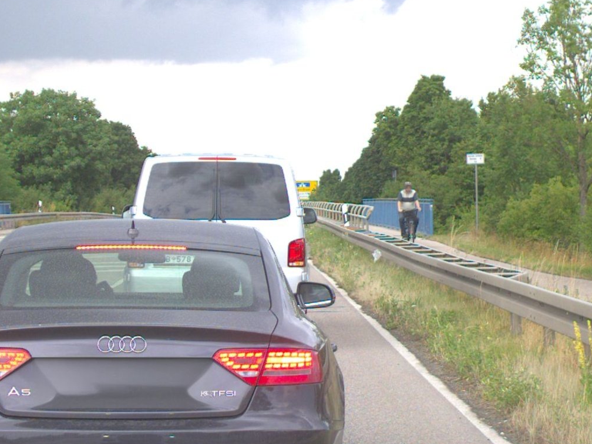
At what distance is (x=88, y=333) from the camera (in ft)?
25.1

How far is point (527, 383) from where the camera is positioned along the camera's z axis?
13881mm

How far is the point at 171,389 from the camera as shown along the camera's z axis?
769cm

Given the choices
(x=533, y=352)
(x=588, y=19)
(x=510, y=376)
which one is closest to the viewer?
(x=510, y=376)

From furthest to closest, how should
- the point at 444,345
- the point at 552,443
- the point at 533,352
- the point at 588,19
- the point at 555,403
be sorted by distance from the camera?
1. the point at 588,19
2. the point at 444,345
3. the point at 533,352
4. the point at 555,403
5. the point at 552,443

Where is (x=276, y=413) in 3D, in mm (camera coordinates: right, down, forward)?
(-75, 731, 7716)

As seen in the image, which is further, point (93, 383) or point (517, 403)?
point (517, 403)

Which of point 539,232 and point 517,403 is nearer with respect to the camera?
point 517,403

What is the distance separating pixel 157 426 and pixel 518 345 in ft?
32.8

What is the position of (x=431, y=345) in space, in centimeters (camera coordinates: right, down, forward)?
(138, 125, 2049)

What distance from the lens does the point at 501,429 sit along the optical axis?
1324 cm

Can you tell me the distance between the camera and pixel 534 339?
18492 millimetres

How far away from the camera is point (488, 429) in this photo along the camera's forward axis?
43.5 feet

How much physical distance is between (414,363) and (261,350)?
10.8 metres

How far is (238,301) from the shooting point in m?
7.96

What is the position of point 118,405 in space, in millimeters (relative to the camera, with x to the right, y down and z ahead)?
(-678, 697, 7705)

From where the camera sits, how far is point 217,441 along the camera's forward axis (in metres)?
7.57

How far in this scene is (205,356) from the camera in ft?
25.3

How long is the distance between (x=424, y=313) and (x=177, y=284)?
15680mm

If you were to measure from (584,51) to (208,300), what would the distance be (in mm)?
38125

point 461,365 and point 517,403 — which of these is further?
point 461,365

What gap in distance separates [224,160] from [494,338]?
335 centimetres

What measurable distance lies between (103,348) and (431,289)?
67.0 feet
